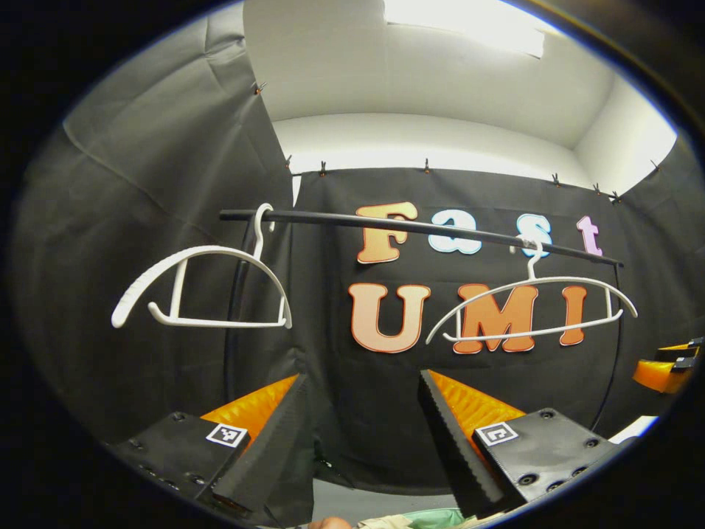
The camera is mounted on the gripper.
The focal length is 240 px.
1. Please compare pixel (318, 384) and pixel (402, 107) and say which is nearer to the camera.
Checking pixel (318, 384) against pixel (402, 107), the one with less depth is pixel (318, 384).
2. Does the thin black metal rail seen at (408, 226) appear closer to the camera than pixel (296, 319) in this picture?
yes
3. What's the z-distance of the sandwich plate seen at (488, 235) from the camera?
This photo doesn't show any sandwich plate.
